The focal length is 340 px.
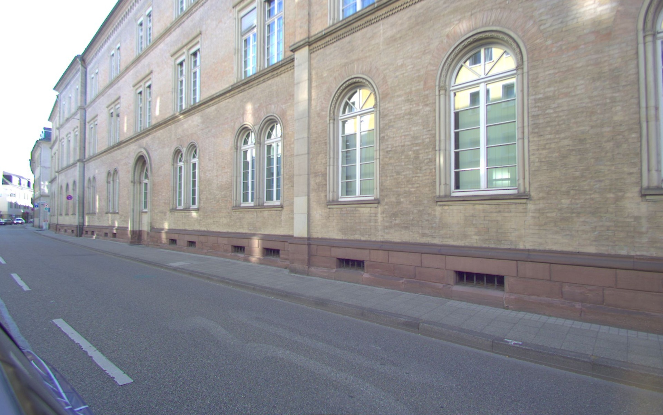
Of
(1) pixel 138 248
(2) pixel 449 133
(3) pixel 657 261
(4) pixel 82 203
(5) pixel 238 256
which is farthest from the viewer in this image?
(4) pixel 82 203

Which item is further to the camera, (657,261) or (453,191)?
(453,191)

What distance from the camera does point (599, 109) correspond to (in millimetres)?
4830

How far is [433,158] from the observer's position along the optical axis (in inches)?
258

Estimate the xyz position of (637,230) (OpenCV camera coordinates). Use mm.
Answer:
(4084, 301, 4520)

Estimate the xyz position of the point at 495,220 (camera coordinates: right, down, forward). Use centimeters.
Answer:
(284, 22, 578)

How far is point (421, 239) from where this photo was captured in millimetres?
6677

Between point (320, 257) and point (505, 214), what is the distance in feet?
14.2

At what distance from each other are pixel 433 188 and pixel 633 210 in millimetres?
2861

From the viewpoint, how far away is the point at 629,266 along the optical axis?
177 inches

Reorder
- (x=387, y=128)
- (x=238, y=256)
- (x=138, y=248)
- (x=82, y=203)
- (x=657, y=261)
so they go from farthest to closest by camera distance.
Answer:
(x=82, y=203) > (x=138, y=248) > (x=238, y=256) > (x=387, y=128) > (x=657, y=261)

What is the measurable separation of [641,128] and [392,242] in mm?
4178

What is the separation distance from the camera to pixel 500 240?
225 inches

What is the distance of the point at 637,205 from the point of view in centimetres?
453

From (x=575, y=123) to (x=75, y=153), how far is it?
35.1 meters

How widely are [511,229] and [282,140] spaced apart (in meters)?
6.65

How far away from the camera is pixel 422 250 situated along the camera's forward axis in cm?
653

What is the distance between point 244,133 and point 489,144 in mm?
8287

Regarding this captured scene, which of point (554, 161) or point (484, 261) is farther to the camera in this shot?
point (484, 261)

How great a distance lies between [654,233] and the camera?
441 centimetres

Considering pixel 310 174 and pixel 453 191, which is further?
pixel 310 174

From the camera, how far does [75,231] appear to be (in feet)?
89.4

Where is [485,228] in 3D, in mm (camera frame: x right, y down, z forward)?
(2703, 360, 5849)
